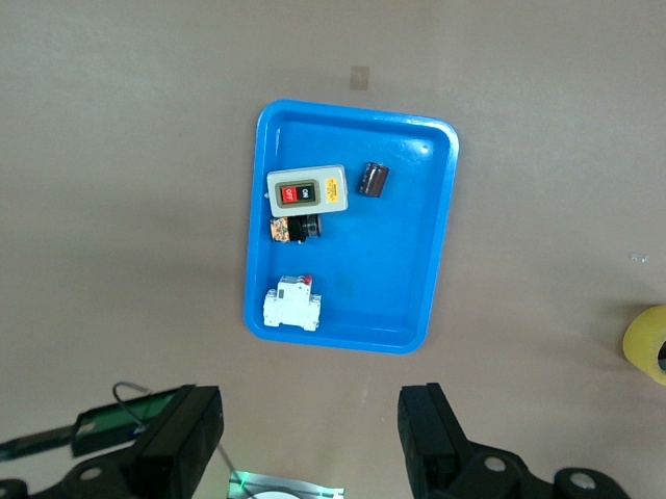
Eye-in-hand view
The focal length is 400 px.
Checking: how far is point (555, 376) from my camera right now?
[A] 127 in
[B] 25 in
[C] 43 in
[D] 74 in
B

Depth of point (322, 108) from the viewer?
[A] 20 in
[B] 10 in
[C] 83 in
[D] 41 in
A

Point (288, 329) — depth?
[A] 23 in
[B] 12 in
A

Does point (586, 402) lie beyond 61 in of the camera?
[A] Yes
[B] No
B

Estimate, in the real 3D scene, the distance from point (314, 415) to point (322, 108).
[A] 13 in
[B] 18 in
B

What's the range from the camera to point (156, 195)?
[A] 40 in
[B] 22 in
B

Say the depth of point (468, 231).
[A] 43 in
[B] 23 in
B

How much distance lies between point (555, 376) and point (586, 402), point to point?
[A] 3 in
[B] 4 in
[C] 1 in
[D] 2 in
A

